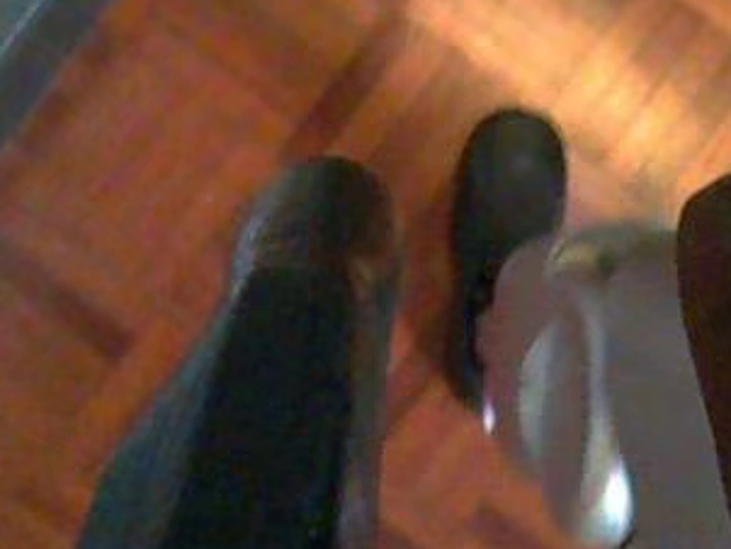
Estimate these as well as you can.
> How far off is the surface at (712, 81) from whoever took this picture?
It's about 605 mm away.
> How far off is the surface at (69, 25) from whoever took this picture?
It's about 608 mm away.
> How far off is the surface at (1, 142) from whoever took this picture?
It's about 628 mm away.
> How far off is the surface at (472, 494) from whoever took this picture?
It's about 649 mm away.
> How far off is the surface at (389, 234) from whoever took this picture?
It's about 96 mm away.
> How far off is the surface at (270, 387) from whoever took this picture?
It's about 67 mm away.
